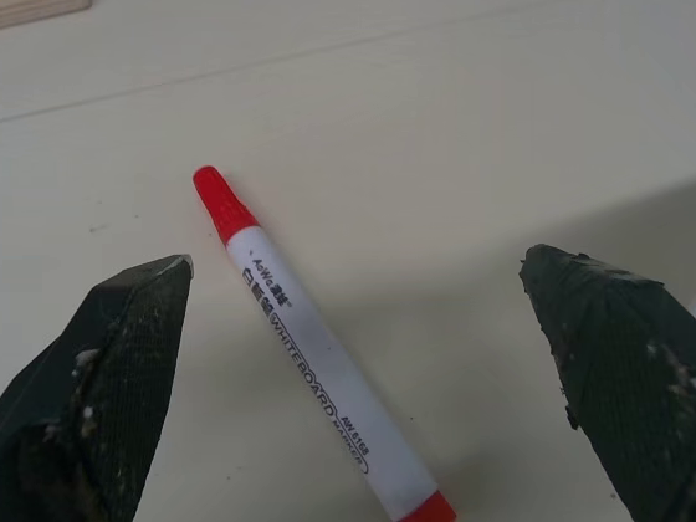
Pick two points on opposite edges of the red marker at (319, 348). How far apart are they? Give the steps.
Actual size ≈ 1.4 cm
Opposite edges: (295, 364), (336, 338)
Size in pixels = √((336 - 295)² + (364 - 338)²) = 49 px
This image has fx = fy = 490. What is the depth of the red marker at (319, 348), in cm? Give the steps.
Distance = focal length × actual size / size in pixels = 490 × 1.4 / 49 = 14.0 cm
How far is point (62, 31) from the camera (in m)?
0.242
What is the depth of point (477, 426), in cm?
13.2
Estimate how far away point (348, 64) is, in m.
0.211
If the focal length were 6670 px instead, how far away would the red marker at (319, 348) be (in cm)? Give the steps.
Distance = focal length × actual size / size in pixels = 6670 × 1.4 / 49 = 190.6 cm
